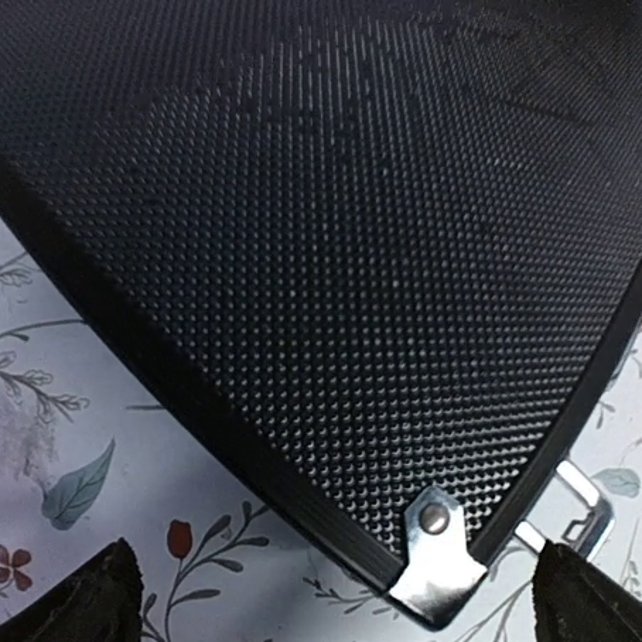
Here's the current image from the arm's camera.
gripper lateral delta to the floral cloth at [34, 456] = 88 millimetres to the left
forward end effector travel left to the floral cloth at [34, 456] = 28 millimetres
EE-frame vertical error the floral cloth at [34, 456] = 4 millimetres up
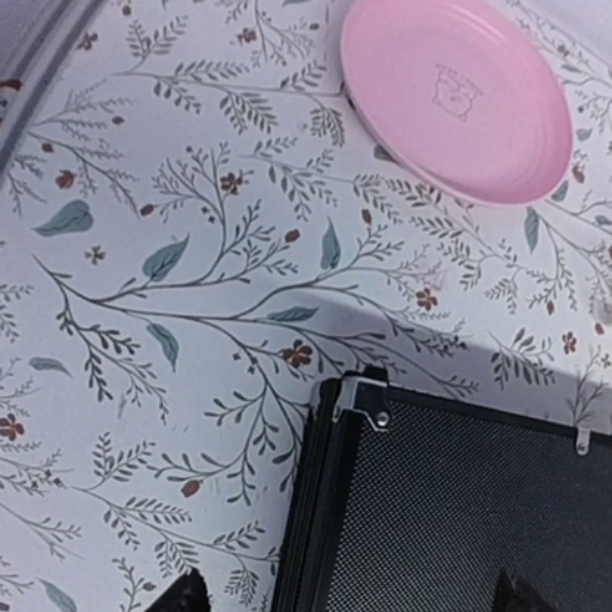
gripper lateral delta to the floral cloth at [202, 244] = 83 millimetres to the left
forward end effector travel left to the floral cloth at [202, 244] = 202 millimetres
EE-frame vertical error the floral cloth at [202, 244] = 24 millimetres up
